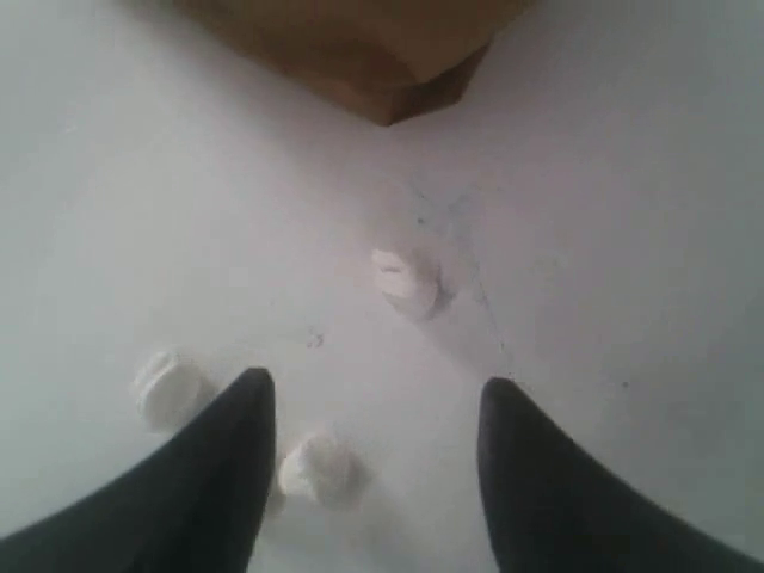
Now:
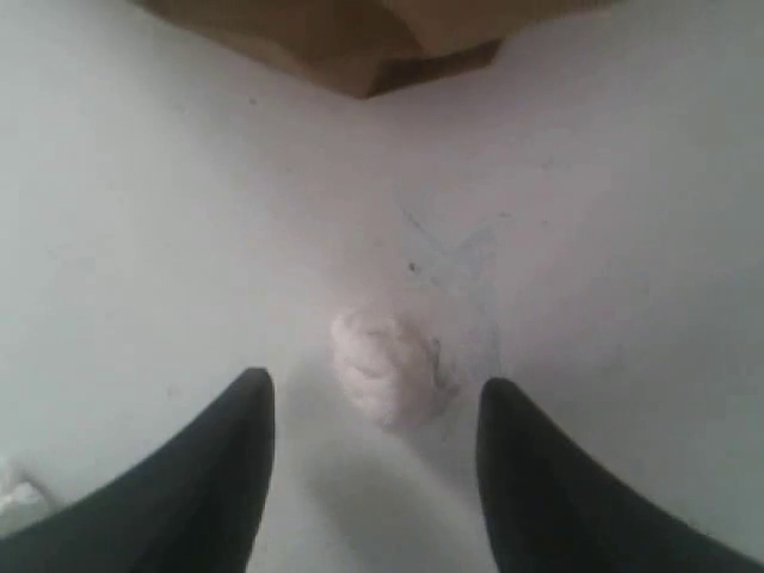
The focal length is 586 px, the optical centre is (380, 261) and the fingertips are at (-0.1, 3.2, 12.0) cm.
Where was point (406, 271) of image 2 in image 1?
[416, 224]
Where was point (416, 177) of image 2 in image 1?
[420, 168]
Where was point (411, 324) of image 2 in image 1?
[421, 254]
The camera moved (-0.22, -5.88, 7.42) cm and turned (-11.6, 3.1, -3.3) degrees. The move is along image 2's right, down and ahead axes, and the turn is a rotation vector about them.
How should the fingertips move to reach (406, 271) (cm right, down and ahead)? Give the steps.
In image 1: (416, 224)
Lens distortion: small
With the camera's turn undone = (416, 224) rotated by (11.6, -3.1, 3.3) degrees = (390, 103)
Disparity in y = 103 − 271 = -168 px
Pixels from centre = 103 − 261 = -158 px
Depth = (focal length × move down − pixels from centre × move ahead) / disparity = (586 × (-5.88) − (-158) × 7.42) / (-168) = (-3445.68 − (-1172.36)) / (-168) = -2273.32 / (-168) = 13.5 cm
Right of the camera = (x − centre x) × depth / focal length = (406 − 380) × 13.5 / 586 = 0.6 cm
Down from the camera = (y − centre y) × depth / focal length = (271 − 261) × 13.5 / 586 = 0.2 cm
From the fingertips = (right, down, depth) − fingertips = (0.6, 0.2, 13.5) − (-0.1, 3.2, 12.0) = (0.7, -3.0, 1.5) cm
If I closed now, would that point be between the fingertips? no
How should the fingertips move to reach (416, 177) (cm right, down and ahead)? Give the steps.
In image 1: (420, 168)
Lens distortion: small
With the camera's turn undone = (420, 168) rotated by (11.6, -3.1, 3.3) degrees = (399, 43)
Disparity in y = 43 − 177 = -134 px
Pixels from centre = 43 − 261 = -218 px
Depth = (focal length × move down − pixels from centre × move ahead) / disparity = (586 × (-5.88) − (-218) × 7.42) / (-134) = (-3445.68 − (-1617.56)) / (-134) = -1828.12 / (-134) = 13.6 cm
Right of the camera = (x − centre x) × depth / focal length = (416 − 380) × 13.6 / 586 = 0.8 cm
Down from the camera = (y − centre y) × depth / focal length = (177 − 261) × 13.6 / 586 = -1.9 cm
From the fingertips = (right, down, depth) − fingertips = (0.8, -1.9, 13.6) − (-0.1, 3.2, 12.0) = (0.9, -5.1, 1.6) cm
If I closed now, would that point be between the fingertips? no
